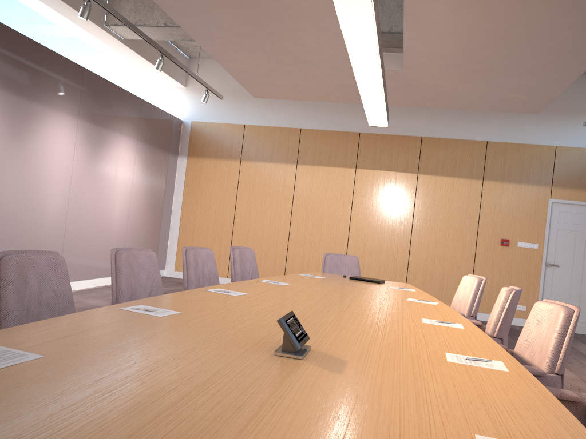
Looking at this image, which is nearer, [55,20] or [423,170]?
[55,20]

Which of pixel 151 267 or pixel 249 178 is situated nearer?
pixel 151 267

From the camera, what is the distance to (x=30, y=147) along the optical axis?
236 inches

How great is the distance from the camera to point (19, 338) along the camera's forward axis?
5.55 feet

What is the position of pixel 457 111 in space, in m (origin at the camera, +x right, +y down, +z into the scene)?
(2.85, -1.88, 8.78)

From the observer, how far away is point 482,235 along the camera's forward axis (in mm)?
8606

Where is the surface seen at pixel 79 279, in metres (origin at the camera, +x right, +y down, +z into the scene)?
(-3.03, 0.85, 7.19)

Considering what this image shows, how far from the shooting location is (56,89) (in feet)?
20.7

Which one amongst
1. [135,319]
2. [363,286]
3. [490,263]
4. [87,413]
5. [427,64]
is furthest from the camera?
[490,263]

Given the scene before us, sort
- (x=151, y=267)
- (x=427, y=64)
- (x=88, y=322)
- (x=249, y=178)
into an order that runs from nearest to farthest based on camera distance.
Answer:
(x=88, y=322)
(x=151, y=267)
(x=427, y=64)
(x=249, y=178)

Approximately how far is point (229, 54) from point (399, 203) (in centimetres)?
437

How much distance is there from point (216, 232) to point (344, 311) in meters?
6.80

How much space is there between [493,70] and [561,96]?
390cm

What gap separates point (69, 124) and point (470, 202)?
6.36 metres

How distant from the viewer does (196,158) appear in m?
9.75

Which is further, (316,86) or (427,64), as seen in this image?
(316,86)

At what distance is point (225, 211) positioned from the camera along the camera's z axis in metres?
9.59

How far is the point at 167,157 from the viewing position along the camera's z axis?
371 inches

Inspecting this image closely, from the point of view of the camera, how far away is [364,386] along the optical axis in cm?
158

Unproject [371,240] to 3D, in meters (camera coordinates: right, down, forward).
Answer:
(1.39, 0.38, 8.99)

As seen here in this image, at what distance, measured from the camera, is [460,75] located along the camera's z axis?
222 inches

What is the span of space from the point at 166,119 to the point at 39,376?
8333 mm

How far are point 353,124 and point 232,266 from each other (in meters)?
4.93
